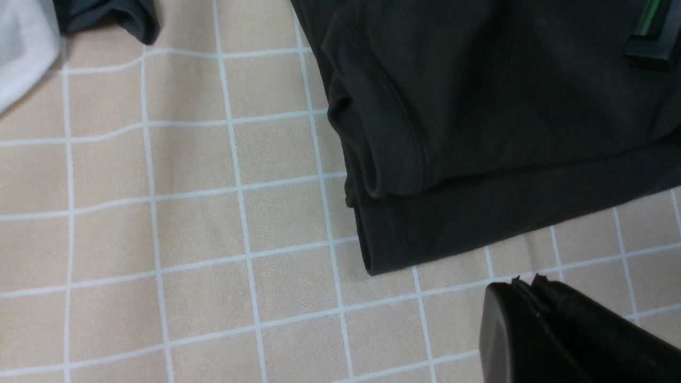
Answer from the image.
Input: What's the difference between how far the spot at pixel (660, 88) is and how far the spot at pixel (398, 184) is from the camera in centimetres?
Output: about 5.1cm
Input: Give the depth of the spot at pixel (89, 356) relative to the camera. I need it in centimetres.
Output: about 25.0cm
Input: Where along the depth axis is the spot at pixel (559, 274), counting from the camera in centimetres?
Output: about 30.7cm
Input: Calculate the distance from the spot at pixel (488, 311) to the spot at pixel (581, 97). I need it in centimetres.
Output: about 21.8cm
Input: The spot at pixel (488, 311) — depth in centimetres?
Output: about 11.3cm
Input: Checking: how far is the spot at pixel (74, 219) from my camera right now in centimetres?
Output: about 25.8cm
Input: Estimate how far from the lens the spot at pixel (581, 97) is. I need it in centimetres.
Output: about 28.3cm
